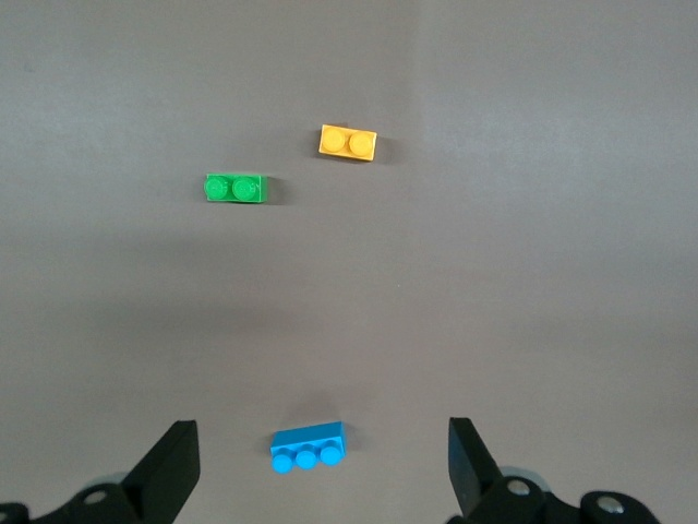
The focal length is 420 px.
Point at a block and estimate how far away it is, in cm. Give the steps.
Position in the image: (301, 447)
Edges: (272, 453), (345, 442)
Apparent size = √((345 - 272)² + (453 - 442)²) = 74 px
Physical size ≈ 9.8 cm
Depth = focal length · physical size / apparent size = 420 · 9.8 / 74 = 55.6 cm
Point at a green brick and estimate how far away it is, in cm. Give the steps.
Position in the image: (221, 186)
Edges: (204, 188), (266, 188)
Apparent size = 266 - 204 = 62 px
Physical size ≈ 6.9 cm
Depth = focal length · physical size / apparent size = 420 · 6.9 / 62 = 46.7 cm
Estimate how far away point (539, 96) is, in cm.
50.1
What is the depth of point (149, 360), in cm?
56.4
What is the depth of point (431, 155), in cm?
51.4
